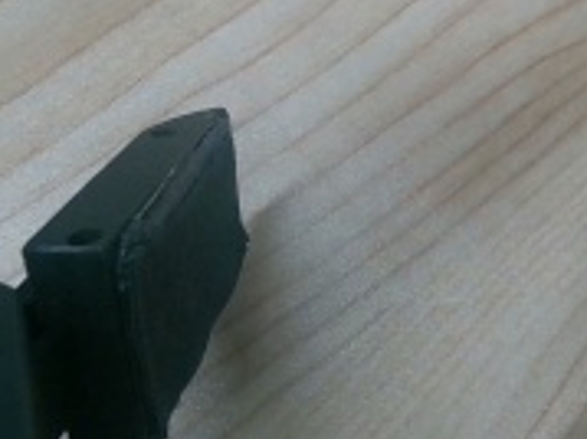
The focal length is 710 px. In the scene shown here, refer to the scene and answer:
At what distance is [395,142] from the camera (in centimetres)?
11.5

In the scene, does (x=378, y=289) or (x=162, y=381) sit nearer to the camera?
(x=162, y=381)

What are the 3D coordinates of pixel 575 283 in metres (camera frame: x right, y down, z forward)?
(0.042, 0.010, 0.102)

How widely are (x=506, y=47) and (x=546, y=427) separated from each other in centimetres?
6.3

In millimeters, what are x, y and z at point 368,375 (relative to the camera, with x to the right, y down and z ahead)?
(11, 22, 103)

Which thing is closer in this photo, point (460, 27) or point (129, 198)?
point (129, 198)

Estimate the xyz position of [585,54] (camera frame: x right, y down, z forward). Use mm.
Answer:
(50, -29, 115)

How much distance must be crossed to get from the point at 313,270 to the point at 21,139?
5.4 cm

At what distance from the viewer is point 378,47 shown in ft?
0.401

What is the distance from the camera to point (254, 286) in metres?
0.111

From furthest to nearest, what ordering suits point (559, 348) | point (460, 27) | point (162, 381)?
point (460, 27) > point (559, 348) > point (162, 381)

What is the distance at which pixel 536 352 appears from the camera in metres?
0.100

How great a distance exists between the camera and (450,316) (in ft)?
0.341

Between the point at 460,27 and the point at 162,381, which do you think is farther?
the point at 460,27

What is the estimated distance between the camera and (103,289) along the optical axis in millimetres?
71

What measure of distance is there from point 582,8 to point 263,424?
87 millimetres

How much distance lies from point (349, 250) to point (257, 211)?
0.053ft

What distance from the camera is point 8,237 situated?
0.120 metres

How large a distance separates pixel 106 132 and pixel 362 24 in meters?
0.047

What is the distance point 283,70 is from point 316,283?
0.125 ft

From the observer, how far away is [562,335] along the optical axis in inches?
3.94

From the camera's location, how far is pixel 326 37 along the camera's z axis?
124 millimetres

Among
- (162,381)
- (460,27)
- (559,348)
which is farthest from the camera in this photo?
(460,27)
